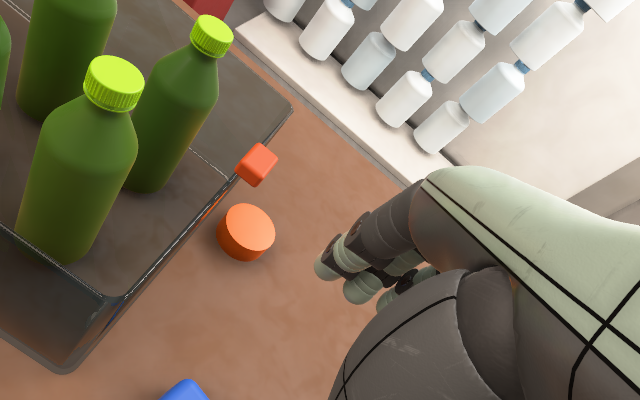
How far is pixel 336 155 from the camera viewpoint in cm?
65.3

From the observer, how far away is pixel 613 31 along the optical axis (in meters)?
2.297

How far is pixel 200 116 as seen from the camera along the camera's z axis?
35.0 cm

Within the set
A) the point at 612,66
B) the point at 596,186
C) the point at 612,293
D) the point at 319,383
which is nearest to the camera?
the point at 612,293

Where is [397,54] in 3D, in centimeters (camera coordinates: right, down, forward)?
(48.4, -90.8, 271.0)

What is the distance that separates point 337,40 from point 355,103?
0.366 meters

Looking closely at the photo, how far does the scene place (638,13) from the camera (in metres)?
2.222

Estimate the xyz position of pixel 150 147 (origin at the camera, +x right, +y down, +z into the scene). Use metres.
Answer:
(-0.142, -0.044, 0.364)

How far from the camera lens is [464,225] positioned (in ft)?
0.359

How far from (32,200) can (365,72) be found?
240.3cm

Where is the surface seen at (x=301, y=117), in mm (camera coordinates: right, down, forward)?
(-28, -124, 655)

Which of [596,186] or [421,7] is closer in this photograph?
[421,7]

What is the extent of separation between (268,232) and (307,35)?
221.6cm

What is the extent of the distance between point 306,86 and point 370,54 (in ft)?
1.413

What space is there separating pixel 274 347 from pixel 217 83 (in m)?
0.244

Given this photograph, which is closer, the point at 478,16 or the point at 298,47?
the point at 478,16

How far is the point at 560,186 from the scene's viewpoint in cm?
286.3

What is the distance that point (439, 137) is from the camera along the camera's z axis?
2.602 meters

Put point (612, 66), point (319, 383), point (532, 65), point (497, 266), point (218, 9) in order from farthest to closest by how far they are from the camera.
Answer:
point (612, 66)
point (532, 65)
point (218, 9)
point (319, 383)
point (497, 266)

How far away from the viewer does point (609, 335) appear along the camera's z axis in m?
0.064

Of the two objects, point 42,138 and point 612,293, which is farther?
point 42,138

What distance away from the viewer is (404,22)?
7.333ft

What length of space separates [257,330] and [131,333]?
0.113 m
